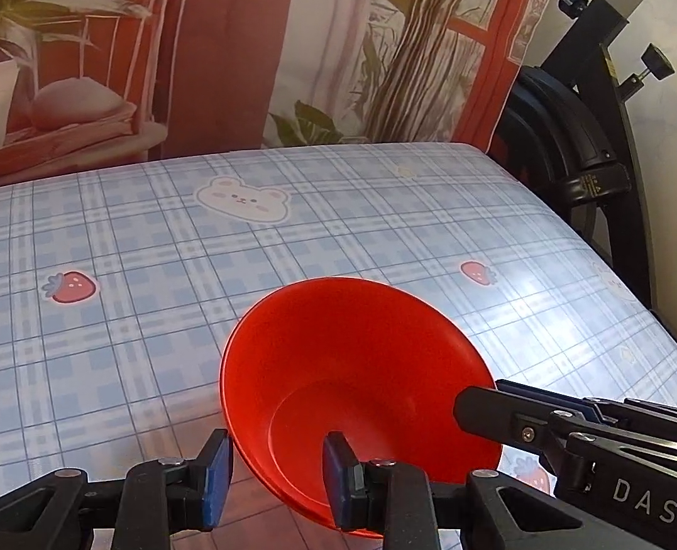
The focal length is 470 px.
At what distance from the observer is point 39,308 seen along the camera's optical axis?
0.663ft

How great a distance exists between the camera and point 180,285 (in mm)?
239

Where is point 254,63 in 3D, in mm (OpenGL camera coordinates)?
(-75, 207, -423)

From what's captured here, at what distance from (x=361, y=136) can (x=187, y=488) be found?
20.57 inches

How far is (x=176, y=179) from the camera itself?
310mm

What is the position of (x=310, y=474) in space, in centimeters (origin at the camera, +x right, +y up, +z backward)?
(-1.0, -7.9, -17.6)

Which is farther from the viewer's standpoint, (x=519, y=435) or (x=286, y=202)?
(x=286, y=202)

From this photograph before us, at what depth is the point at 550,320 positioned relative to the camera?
31.1cm

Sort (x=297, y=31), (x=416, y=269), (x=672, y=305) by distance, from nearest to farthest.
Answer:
(x=416, y=269) → (x=297, y=31) → (x=672, y=305)

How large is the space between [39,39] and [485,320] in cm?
39.1

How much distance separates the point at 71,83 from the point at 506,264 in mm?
381

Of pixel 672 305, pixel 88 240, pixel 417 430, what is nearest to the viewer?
pixel 417 430

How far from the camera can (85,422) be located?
0.170 meters

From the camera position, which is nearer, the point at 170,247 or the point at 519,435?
the point at 519,435

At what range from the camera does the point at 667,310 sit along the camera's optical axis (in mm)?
749

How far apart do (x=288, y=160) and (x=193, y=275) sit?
0.153 meters

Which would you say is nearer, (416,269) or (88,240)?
(88,240)

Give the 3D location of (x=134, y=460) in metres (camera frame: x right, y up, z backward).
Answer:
(-0.080, -0.073, -0.165)

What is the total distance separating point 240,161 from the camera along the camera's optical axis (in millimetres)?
347

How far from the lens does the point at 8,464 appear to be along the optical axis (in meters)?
0.144

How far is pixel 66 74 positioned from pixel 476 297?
0.364 meters

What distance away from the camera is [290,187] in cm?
33.5

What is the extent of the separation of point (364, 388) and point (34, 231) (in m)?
0.209
